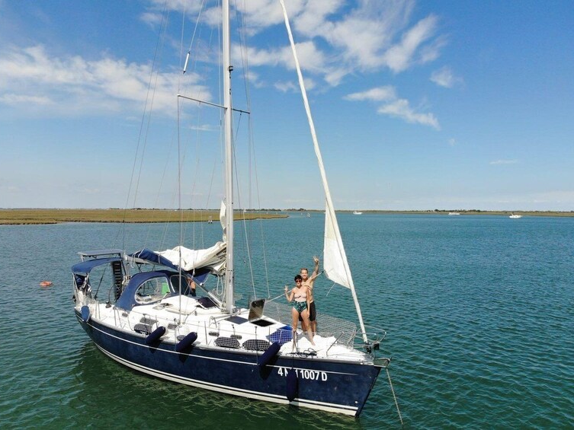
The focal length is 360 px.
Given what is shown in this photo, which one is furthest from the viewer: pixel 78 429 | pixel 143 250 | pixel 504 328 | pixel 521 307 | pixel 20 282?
pixel 20 282

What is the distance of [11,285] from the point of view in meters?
27.8

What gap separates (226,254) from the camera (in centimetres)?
1398

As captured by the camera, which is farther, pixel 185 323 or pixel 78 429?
pixel 185 323

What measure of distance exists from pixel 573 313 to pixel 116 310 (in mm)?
26613

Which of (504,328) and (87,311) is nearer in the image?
(87,311)

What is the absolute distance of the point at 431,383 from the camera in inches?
540

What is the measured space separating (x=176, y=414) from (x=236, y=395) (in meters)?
1.98

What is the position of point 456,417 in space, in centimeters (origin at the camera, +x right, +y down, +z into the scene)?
(548, 655, 1163)

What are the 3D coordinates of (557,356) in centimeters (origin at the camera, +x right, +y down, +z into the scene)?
(1222, 641, 1631)

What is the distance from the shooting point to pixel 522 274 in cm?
3543

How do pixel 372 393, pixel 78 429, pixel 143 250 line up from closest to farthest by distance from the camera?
1. pixel 78 429
2. pixel 372 393
3. pixel 143 250

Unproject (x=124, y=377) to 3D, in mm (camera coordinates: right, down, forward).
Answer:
(-6350, 6384, 14002)

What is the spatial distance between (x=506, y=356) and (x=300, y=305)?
1072 cm

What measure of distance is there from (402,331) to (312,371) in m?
10.0

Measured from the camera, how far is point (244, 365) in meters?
11.5

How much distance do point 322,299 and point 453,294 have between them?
10.2 metres

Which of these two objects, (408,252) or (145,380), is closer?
(145,380)

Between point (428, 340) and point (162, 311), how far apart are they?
502 inches

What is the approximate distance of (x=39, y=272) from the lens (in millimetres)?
33004

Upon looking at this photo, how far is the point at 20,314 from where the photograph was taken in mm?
21066

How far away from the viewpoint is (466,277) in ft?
111

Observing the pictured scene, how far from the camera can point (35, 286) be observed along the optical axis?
27745mm
